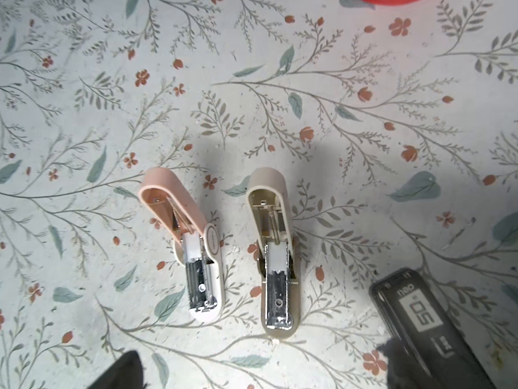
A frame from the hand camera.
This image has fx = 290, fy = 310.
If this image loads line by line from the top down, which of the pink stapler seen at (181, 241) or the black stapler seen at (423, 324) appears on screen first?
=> the pink stapler
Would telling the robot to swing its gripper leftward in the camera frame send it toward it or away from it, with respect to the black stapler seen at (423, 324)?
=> away from it
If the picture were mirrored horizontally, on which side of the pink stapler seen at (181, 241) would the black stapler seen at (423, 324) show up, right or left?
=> left
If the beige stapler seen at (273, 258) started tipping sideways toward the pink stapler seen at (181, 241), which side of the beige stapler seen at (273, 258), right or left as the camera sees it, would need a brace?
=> left
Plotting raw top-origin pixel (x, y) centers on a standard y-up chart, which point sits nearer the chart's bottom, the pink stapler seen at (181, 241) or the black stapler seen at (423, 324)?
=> the pink stapler
